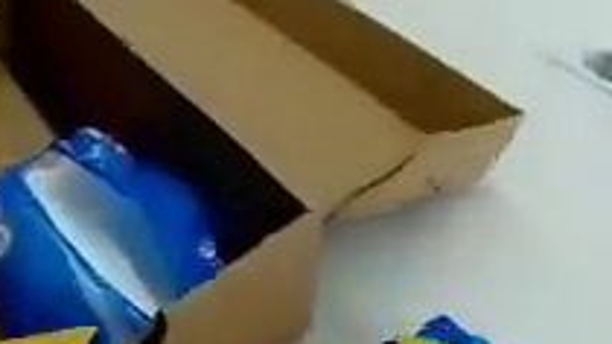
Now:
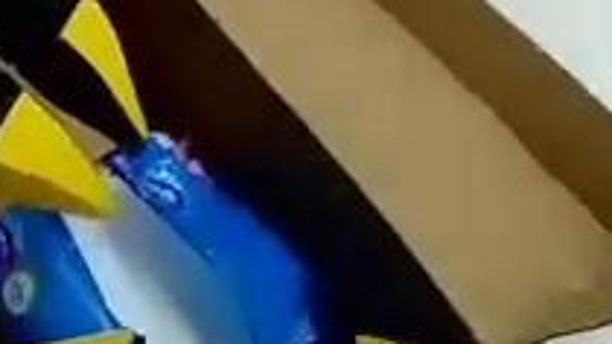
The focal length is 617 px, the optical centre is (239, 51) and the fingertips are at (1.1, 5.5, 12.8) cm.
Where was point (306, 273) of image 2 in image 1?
[199, 201]
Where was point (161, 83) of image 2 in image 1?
[91, 94]
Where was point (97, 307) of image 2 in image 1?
[55, 239]
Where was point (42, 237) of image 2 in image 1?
[14, 200]
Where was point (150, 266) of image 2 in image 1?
[90, 209]
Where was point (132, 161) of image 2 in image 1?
[73, 145]
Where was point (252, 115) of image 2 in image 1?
[159, 106]
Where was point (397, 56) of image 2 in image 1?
[274, 55]
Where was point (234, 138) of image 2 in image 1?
[144, 121]
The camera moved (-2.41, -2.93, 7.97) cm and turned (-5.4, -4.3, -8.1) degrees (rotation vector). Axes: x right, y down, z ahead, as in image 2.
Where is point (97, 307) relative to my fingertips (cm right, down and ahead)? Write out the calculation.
In image 1: (55, 239)
Lens distortion: significant, but it mostly cancels in the depth
Corrected for the turn = (55, 239) rotated by (5.4, 4.3, 8.1) degrees = (88, 151)
Parallax in y = 151 - 307 = -156 px
Pixels from centre = 151 - 51 = 100 px
Depth = (focal length · move down - pixels from centre · move ahead) / parallax = (617 · (-2.93) - 100 · 7.97) / (-156) = (-1807.81 - 797) / (-156) = -2604.81 / (-156) = 16.7 cm
Right of the camera ≈ -4.2 cm
Down from the camera ≈ 7.5 cm
From the fingertips = (right, down, depth) - fingertips = (-4.2, 7.5, 16.7) - (1.1, 5.5, 12.8) = (-5.3, 2.0, 3.9) cm
Between the fingers? no
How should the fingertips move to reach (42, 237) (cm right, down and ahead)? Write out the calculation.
In image 1: (14, 200)
Lens distortion: significant, but it mostly cancels in the depth
Corrected for the turn = (14, 200) rotated by (5.4, 4.3, 8.1) degrees = (54, 108)
Parallax in y = 108 - 237 = -129 px
Pixels from centre = 108 - 51 = 57 px
Depth = (focal length · move down - pixels from centre · move ahead) / parallax = (617 · (-2.93) - 57 · 7.97) / (-129) = (-1807.81 - 454.29) / (-129) = -2262.1 / (-129) = 17.5 cm
Right of the camera ≈ -6.0 cm
Down from the camera ≈ 5.7 cm
From the fingertips = (right, down, depth) - fingertips = (-6.0, 5.7, 17.5) - (1.1, 5.5, 12.8) = (-7.1, 0.2, 4.7) cm
Between the fingers? no
